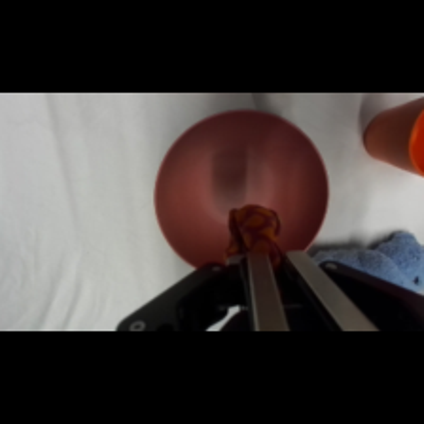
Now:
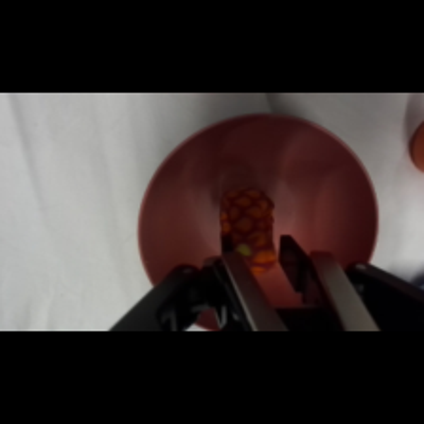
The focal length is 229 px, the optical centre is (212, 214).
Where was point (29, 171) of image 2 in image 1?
[67, 151]
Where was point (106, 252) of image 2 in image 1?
[125, 218]
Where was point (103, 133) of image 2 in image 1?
[125, 122]
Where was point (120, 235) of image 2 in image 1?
[136, 204]
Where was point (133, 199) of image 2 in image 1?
[147, 175]
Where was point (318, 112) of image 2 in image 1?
[293, 109]
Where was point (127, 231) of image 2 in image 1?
[142, 201]
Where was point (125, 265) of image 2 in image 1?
[140, 229]
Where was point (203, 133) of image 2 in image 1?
[202, 123]
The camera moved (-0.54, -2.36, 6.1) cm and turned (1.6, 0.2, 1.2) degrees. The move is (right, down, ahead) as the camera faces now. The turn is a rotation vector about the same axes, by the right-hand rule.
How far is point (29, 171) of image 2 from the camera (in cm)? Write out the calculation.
Same point in image 1: (67, 151)
Lens distortion: small
With the camera's turn undone = (67, 151) rotated by (-1.6, -0.2, -1.2) degrees = (66, 161)
Disparity in x = 66 - 29 = 37 px
Pixels from centre = 66 - 212 = -146 px
Depth = (focal length · move right - pixels from centre · move ahead) / disparity = (229 · (-0.54) - (-146) · 6.1) / 37 = (-123.66 - (-890.6)) / 37 = 766.94 / 37 = 20.7 cm
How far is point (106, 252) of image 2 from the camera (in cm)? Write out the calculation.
Same point in image 1: (125, 218)
Lens distortion: small
With the camera's turn undone = (125, 218) rotated by (-1.6, -0.2, -1.2) degrees = (124, 226)
Disparity in y = 226 - 252 = -26 px
Pixels from centre = 226 - 214 = 12 px
Depth = (focal length · move down - pixels from centre · move ahead) / disparity = (229 · (-2.36) - 12 · 6.1) / (-26) = (-540.44 - 73.2) / (-26) = -613.64 / (-26) = 23.6 cm
